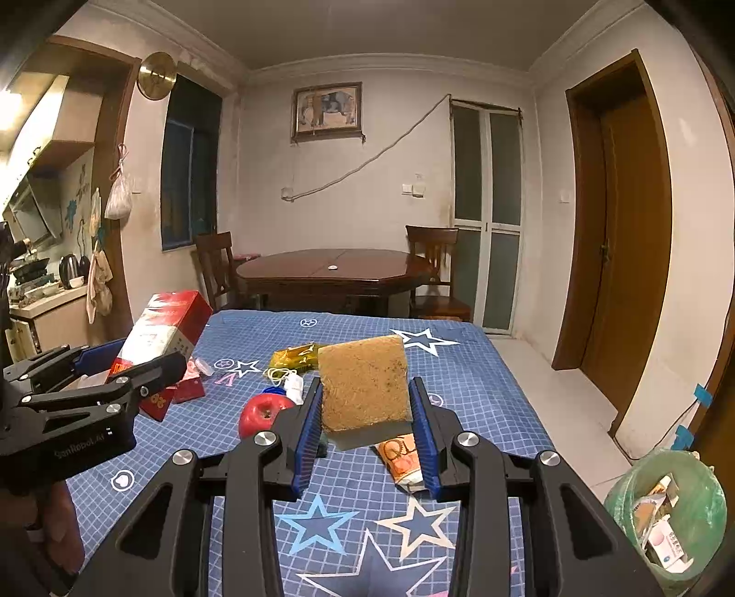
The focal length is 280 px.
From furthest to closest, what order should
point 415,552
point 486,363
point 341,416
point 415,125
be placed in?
point 415,125 > point 486,363 > point 415,552 > point 341,416

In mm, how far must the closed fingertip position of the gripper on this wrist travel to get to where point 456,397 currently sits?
337

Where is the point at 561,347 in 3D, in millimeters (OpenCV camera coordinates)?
(1546, 284, 1874)

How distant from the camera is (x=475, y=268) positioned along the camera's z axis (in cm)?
246.3

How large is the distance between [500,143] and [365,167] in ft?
4.20

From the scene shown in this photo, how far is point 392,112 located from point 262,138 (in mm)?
1222

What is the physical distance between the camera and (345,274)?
4.274 feet

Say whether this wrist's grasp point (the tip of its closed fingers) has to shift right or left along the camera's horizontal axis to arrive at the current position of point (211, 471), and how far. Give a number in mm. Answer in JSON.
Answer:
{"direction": "left", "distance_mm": 45}

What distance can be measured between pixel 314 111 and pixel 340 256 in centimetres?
145.9

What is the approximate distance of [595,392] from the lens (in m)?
1.57

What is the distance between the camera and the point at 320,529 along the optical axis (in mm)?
207

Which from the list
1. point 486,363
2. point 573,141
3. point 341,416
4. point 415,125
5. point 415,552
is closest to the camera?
point 341,416

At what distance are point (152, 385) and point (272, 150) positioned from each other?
8.749ft

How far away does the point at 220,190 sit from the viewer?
2174 mm

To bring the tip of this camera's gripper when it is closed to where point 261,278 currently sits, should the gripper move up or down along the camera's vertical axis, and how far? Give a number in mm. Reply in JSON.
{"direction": "up", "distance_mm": 199}

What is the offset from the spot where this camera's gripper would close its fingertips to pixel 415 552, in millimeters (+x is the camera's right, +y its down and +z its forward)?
(41, 183, 57)

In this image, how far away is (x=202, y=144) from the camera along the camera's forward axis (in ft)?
5.78

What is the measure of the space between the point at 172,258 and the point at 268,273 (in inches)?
34.48

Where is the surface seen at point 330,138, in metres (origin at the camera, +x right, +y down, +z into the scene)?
(-0.342, -1.528, 2.117)

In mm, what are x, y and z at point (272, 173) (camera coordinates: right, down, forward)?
(-890, -1280, 2256)

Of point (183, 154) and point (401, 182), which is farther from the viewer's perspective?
point (401, 182)

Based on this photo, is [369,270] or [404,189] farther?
[404,189]

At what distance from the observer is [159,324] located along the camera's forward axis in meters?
0.20

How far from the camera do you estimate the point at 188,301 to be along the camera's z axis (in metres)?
0.22

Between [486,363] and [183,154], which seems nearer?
[486,363]

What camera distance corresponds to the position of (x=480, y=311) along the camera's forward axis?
8.456 feet

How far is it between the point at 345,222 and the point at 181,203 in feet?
4.57
